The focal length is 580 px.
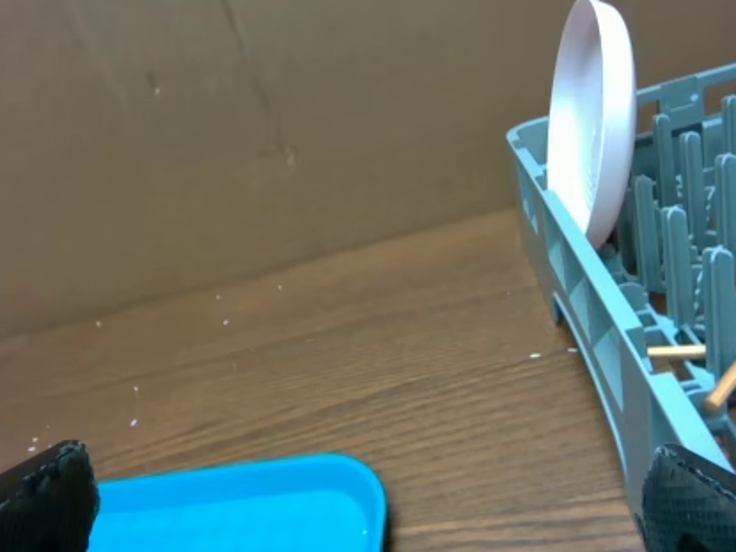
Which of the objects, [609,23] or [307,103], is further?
[307,103]

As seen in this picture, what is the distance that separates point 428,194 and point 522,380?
285 mm

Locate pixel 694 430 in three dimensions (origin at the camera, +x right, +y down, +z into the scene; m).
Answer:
(0.100, 0.047, 0.176)

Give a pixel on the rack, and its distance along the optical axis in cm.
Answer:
(595,290), 26.3 cm

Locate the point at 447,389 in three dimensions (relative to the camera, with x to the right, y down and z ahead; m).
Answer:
(0.054, 0.076, 0.391)

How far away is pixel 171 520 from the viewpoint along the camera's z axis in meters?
0.360

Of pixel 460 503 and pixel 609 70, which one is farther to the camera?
pixel 460 503

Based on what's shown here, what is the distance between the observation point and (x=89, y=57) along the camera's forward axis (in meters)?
0.556

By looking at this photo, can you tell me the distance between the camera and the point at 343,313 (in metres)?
0.527

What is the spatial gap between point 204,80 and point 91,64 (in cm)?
11.3

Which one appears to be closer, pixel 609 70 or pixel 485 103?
pixel 609 70

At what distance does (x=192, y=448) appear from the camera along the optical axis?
42.2 cm

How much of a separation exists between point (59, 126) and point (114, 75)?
3.45 inches

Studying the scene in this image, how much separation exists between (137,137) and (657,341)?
0.517 metres

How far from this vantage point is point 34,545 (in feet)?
0.264

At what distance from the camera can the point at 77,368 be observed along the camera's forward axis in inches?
23.70

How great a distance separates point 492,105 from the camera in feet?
1.849

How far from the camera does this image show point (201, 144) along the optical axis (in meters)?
0.594
